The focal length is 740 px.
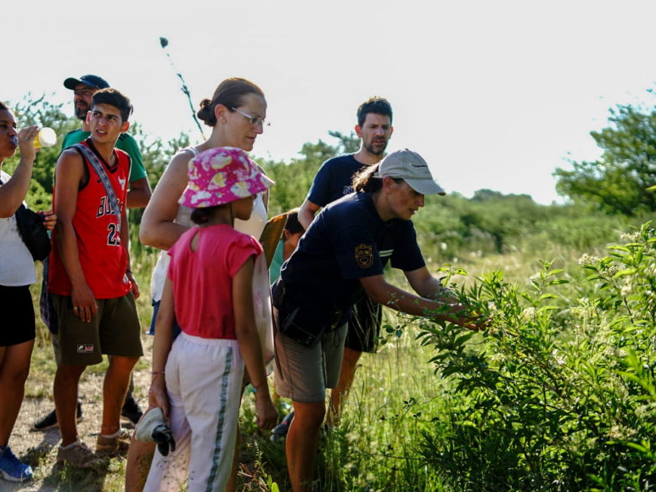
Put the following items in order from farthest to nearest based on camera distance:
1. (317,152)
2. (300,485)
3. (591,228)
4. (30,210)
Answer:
(317,152) → (591,228) → (30,210) → (300,485)

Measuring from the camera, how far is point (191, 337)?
2924mm

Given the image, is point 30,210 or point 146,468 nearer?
point 146,468

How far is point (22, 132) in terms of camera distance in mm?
4085

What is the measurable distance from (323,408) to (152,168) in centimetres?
1040

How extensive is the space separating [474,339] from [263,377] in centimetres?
430

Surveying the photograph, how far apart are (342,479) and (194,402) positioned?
122 centimetres

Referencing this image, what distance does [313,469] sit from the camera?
3.64 m

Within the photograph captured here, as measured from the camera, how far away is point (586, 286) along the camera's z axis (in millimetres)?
7221

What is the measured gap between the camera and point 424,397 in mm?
4646

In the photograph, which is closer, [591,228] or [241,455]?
[241,455]

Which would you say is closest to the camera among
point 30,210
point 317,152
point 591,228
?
point 30,210

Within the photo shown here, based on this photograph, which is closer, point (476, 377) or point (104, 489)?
point (476, 377)

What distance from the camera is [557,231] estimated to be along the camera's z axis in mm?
18680

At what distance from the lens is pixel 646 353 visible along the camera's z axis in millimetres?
2616

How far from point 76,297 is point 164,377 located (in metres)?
1.45

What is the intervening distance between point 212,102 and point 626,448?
2.34m

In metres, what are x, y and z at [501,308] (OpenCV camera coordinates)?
(0.67, 0.24, 2.85)

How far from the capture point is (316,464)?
411 cm

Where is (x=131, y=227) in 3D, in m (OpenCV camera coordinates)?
(-3.18, -0.30, 11.88)

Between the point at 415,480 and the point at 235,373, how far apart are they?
1354mm

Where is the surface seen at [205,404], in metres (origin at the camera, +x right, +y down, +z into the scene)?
(-0.48, 0.62, 2.87)

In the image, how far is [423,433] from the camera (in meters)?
3.35
